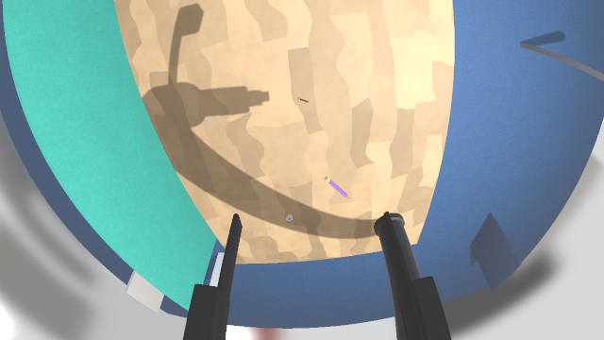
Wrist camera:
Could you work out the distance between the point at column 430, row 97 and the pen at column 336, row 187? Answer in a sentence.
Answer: My estimate is 28.5cm.
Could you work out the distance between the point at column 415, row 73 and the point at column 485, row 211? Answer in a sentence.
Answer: My estimate is 220.2cm.
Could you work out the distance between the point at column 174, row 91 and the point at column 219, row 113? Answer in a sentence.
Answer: My estimate is 10.9cm.
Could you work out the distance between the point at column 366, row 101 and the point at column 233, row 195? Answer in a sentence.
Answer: My estimate is 37.1cm.
